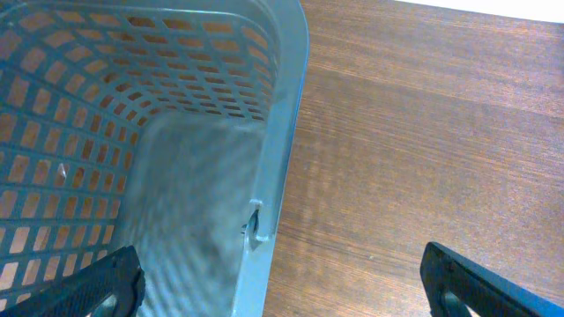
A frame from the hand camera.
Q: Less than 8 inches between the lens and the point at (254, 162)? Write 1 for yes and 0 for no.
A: 0
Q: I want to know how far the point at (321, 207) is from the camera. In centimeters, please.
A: 42.3 centimeters.
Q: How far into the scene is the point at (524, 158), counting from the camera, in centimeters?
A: 39.9 centimeters.
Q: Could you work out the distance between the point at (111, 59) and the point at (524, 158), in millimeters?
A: 547 millimeters.
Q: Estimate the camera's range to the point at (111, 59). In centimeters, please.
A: 31.2 centimeters.
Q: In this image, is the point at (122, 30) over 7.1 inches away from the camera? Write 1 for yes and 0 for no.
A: 1
